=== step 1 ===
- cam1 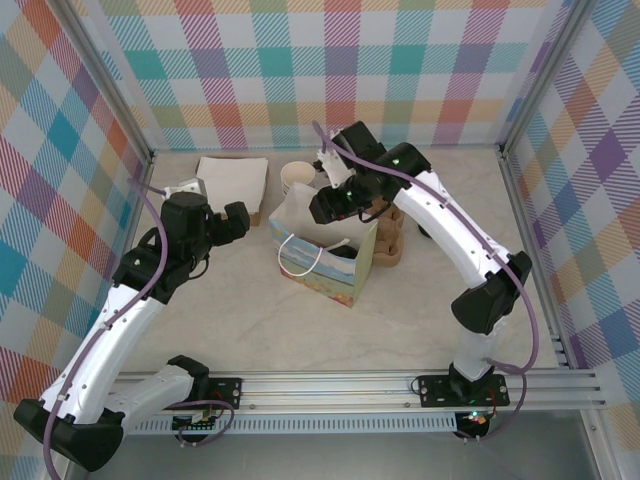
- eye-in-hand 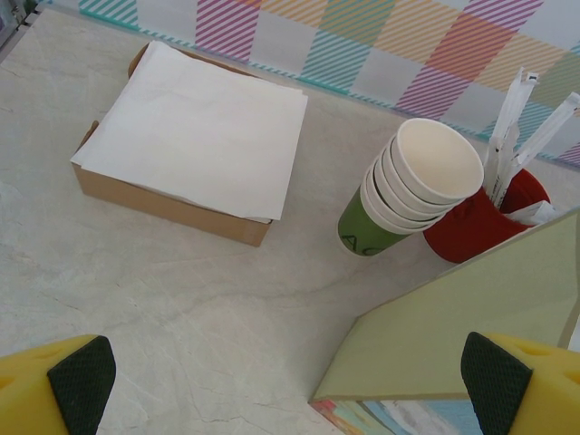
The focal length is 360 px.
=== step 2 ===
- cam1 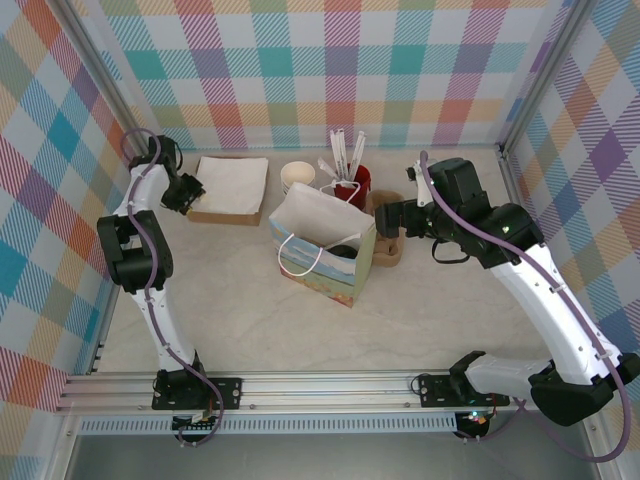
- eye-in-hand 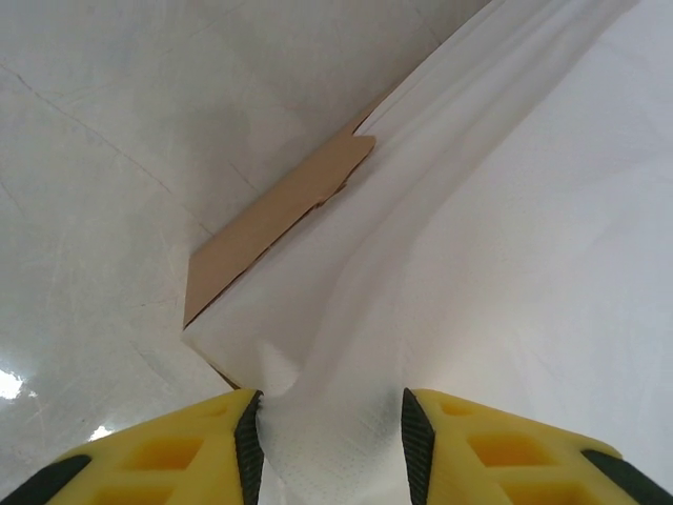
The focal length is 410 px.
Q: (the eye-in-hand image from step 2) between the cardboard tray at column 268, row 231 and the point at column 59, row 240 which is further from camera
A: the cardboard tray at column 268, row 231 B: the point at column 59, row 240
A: B
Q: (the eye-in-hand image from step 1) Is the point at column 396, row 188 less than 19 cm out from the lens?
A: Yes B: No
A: B
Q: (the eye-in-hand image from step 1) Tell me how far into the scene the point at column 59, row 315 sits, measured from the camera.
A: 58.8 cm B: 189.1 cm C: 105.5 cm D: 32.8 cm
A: D
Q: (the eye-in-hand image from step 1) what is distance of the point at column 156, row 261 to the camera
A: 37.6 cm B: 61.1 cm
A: A
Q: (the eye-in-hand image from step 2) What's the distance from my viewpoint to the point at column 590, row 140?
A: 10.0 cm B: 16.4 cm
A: A
